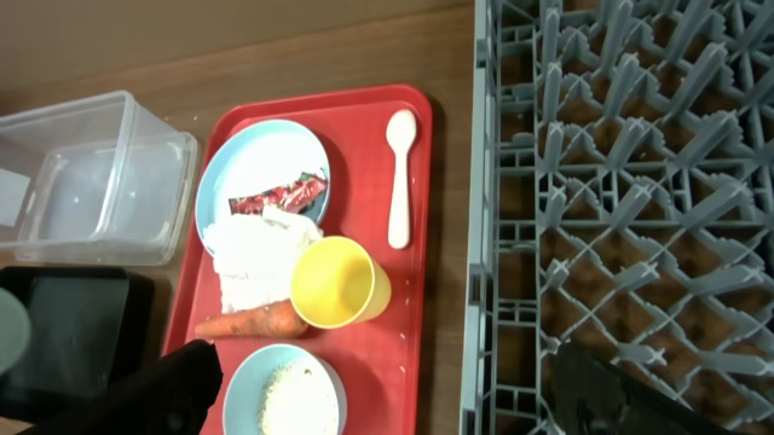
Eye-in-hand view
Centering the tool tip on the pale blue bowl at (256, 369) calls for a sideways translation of 5 inches to the left.
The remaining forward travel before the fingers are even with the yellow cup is 10 inches.
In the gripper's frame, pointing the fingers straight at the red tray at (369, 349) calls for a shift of 1 inch to the left and 8 inches down.
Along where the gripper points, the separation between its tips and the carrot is 9 inches.
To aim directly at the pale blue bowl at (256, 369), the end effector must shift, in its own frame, down.
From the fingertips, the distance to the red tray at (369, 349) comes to 12 inches.
